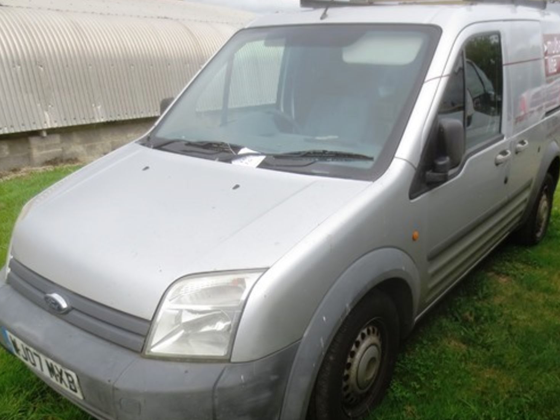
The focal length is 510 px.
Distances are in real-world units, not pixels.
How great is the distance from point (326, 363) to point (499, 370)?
135 centimetres

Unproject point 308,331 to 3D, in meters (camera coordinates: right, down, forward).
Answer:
(0.11, 0.46, 1.88)

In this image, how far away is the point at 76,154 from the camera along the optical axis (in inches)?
338

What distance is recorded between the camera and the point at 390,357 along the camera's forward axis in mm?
2484

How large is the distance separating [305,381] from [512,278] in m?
2.74

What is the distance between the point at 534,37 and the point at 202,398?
3546 millimetres

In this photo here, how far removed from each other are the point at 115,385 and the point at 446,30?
228cm

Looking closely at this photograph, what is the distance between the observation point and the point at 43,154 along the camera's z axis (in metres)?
8.13

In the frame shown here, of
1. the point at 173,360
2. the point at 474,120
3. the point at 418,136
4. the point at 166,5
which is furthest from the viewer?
the point at 166,5

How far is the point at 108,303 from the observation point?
6.22 feet

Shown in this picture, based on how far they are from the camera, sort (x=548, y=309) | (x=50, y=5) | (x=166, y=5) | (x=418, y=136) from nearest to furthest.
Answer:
1. (x=418, y=136)
2. (x=548, y=309)
3. (x=50, y=5)
4. (x=166, y=5)

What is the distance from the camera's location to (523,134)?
3.54 metres

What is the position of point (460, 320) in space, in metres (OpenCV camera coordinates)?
(1.22, 0.74, 3.31)

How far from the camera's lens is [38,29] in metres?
8.32

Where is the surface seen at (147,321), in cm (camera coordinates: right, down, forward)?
(-47, 39, 180)

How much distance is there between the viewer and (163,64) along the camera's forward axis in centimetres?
974

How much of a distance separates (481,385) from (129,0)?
1208 centimetres

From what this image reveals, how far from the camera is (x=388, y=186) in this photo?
2197 millimetres

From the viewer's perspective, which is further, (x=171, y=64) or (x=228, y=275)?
(x=171, y=64)

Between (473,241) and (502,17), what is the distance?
1474 millimetres

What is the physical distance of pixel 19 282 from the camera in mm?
2299

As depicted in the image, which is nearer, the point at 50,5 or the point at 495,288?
the point at 495,288

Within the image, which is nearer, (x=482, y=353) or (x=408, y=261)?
(x=408, y=261)
